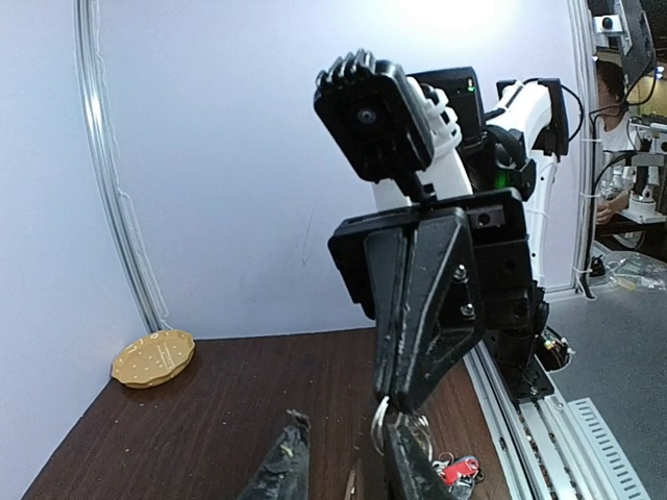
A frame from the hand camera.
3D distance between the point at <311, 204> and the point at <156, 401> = 47.2 cm.
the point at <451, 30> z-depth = 52.6 cm.
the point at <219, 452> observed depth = 42.5 cm.
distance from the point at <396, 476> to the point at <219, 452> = 46.0 cm.
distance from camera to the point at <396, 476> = 7.0 cm.
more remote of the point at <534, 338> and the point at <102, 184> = The point at <102, 184>.
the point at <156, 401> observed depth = 53.5 cm.
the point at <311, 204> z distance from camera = 66.9 cm.
